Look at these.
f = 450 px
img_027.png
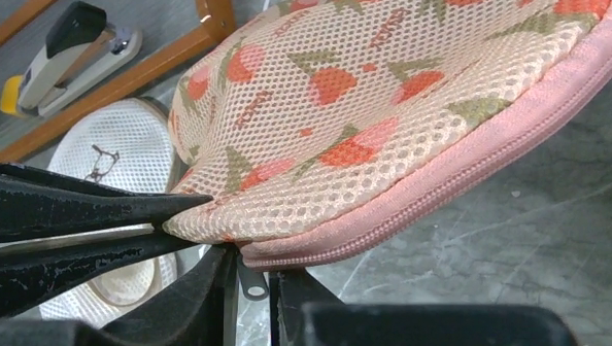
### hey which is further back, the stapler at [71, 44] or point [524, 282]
My answer is the stapler at [71, 44].

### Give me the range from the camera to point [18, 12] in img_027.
518 millimeters.

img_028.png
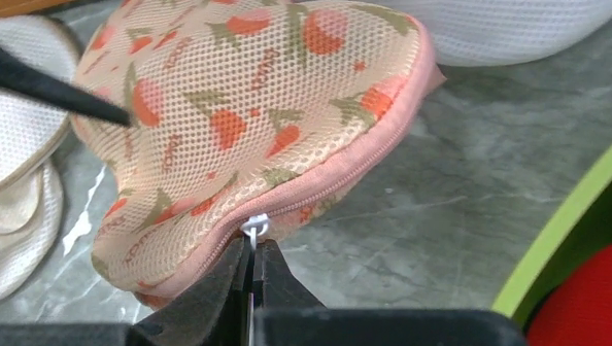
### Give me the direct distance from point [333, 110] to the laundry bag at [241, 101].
The distance is about 40 millimeters.

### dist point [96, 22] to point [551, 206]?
Best guess: 372 millimeters.

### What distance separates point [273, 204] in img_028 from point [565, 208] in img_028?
Looks like 139 millimeters.

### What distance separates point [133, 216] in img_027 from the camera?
Around 128 millimeters.

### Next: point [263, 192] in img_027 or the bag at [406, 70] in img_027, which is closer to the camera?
point [263, 192] in img_027

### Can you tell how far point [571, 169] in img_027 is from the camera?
Looks like 255 millimeters.

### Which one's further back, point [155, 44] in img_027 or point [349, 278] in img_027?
That's point [155, 44] in img_027.

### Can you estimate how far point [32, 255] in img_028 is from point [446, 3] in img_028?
It comes to 344 millimeters.

